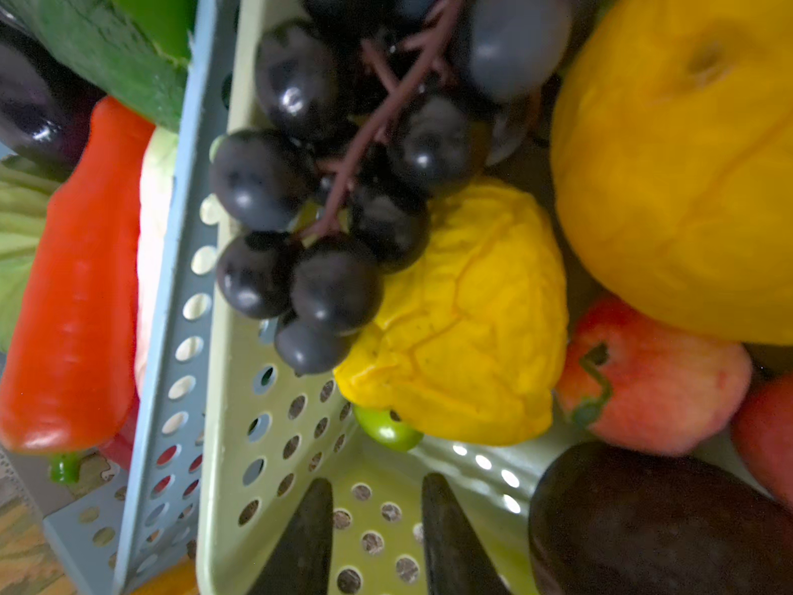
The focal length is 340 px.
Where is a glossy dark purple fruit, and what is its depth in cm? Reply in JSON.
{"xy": [262, 175], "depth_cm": 6.2}
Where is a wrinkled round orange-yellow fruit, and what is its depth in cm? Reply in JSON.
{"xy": [706, 148], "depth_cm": 4.9}
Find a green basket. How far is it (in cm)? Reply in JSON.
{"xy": [285, 436], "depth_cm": 11.2}
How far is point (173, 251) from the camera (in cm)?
8.8
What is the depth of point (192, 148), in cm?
8.0
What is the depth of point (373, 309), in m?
0.068
